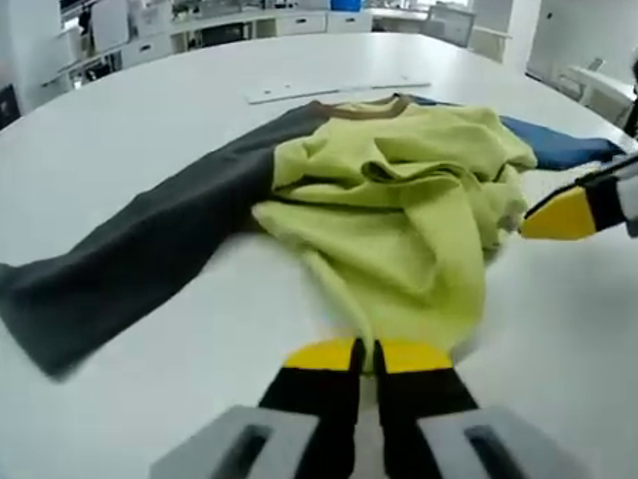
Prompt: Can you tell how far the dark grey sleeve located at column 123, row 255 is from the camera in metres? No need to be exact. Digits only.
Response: 0.17

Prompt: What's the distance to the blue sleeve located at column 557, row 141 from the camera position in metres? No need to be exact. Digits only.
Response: 0.29

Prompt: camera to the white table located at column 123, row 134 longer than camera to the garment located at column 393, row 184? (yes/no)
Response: Yes.

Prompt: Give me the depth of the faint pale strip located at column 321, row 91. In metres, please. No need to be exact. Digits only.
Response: 0.39

